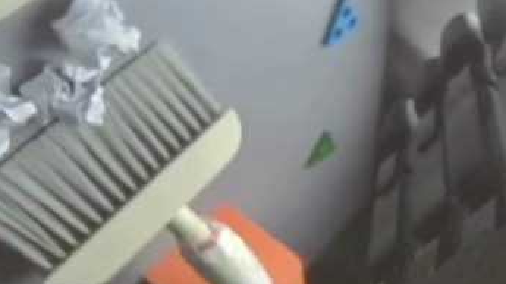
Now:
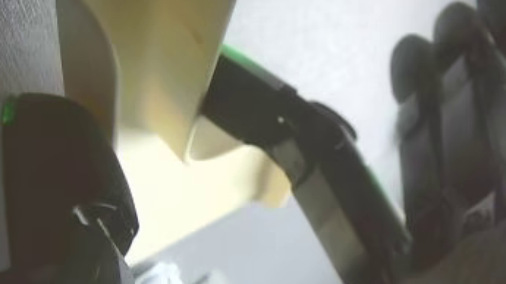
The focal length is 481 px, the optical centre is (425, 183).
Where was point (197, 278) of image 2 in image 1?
[147, 43]
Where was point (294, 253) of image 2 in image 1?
[253, 48]
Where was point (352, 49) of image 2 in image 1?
out of view
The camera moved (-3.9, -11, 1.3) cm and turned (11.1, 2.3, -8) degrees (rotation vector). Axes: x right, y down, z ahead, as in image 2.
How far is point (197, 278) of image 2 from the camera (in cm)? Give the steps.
Match in image 1: (147, 43)
Lens distortion: small
With the camera's turn undone = (147, 43) rotated by (-11.1, -2.3, 8) degrees = (149, 100)
Disparity in y = 100 - 278 = -178 px
Pixels from centre = 100 - 183 = -83 px
Depth = (focal length · move down - pixels from centre · move ahead) / disparity = (481 · (-11) - (-83) · 1.3) / (-178) = (-5291 - (-107.9)) / (-178) = -5183.1 / (-178) = 29.1 cm
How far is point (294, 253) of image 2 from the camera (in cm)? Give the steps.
Match in image 1: (253, 48)
Lens distortion: small
With the camera's turn undone = (253, 48) rotated by (-11.1, -2.3, 8) degrees = (252, 120)
Disparity in y = 120 - 253 = -133 px
Pixels from centre = 120 - 183 = -63 px
Depth = (focal length · move down - pixels from centre · move ahead) / disparity = (481 · (-11) - (-63) · 1.3) / (-133) = (-5291 - (-81.9)) / (-133) = -5209.1 / (-133) = 39.2 cm
